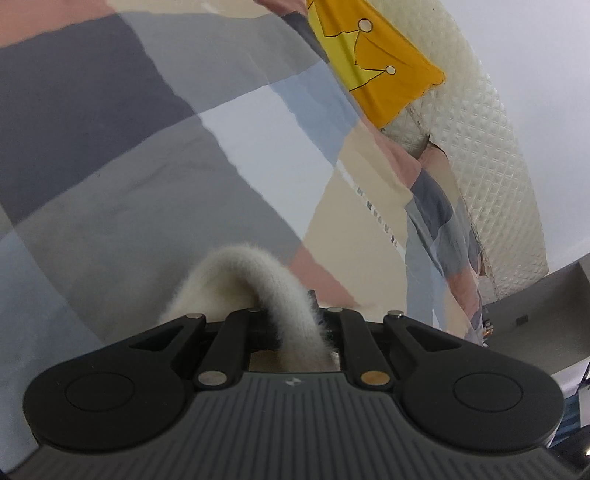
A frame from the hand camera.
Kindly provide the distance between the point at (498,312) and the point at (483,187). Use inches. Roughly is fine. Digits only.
34
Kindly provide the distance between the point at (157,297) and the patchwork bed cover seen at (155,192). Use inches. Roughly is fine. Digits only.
3
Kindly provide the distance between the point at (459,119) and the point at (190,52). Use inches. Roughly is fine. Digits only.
38
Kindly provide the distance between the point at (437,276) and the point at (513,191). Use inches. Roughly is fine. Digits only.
25
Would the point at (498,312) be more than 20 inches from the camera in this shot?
Yes.
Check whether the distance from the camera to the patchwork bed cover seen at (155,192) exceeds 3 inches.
Yes.
